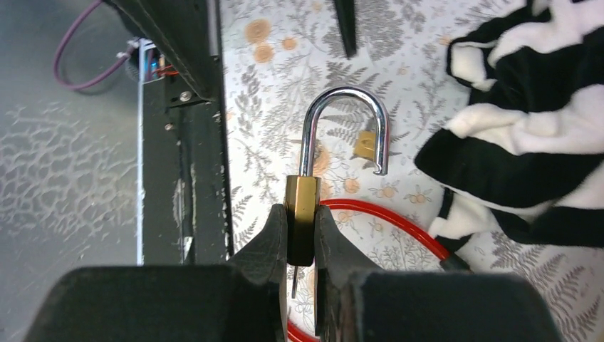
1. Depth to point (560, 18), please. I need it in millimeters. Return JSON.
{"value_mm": 271}
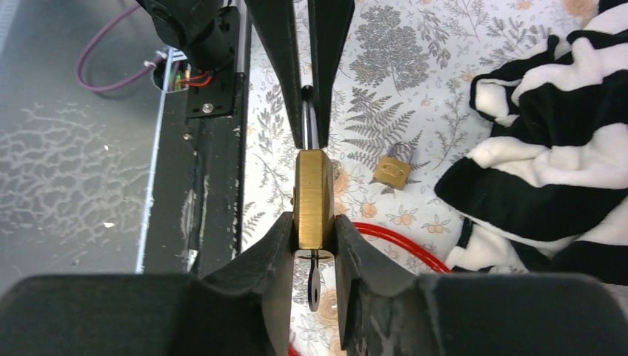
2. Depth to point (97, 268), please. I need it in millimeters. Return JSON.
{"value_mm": 402}
